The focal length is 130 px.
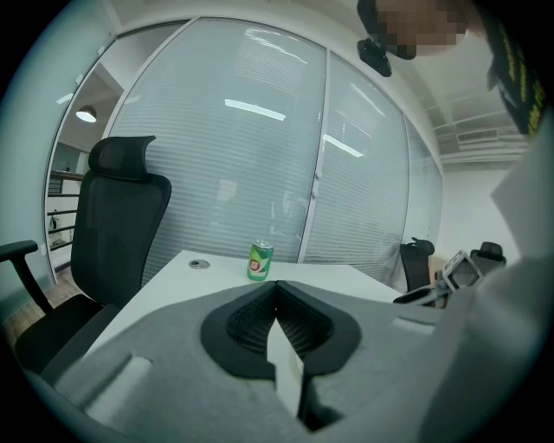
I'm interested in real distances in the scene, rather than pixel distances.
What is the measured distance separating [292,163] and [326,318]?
0.610m

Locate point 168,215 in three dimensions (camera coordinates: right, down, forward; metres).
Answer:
(-0.452, -0.018, 0.454)

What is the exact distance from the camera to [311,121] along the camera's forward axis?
577 millimetres

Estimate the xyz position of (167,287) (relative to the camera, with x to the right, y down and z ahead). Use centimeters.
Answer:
(-24.4, 15.1, 22.2)

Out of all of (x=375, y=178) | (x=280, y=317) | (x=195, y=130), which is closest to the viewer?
(x=280, y=317)

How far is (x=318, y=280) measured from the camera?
436 mm

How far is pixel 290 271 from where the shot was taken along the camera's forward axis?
47.9 cm

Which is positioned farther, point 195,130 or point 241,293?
point 195,130

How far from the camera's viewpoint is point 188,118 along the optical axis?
42.1cm

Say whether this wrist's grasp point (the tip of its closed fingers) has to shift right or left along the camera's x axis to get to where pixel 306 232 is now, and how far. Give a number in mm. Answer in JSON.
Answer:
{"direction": "right", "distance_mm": 136}

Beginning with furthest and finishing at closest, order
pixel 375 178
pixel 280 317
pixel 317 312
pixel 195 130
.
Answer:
pixel 375 178 > pixel 195 130 > pixel 280 317 > pixel 317 312

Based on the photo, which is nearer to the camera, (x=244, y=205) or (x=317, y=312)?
(x=317, y=312)

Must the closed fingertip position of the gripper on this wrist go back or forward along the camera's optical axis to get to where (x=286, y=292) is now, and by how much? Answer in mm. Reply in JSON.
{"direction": "back", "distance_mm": 19}

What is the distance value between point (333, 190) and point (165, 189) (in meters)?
0.729

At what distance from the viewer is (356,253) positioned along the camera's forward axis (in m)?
0.757

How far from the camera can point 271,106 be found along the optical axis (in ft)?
1.682

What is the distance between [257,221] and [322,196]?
34.6cm

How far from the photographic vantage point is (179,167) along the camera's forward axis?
44.6cm

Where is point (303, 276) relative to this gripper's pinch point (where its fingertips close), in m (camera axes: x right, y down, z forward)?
(0.090, 0.155, 0.344)

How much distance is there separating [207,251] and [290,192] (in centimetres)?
45.1

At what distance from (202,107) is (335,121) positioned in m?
0.702

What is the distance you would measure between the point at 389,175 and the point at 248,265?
114.6 centimetres

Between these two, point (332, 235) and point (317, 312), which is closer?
point (317, 312)

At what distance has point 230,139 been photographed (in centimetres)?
48.9

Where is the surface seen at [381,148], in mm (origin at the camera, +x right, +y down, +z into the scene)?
(780, -537, 749)

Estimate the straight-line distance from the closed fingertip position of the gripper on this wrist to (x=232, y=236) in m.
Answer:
0.473

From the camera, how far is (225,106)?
0.457m
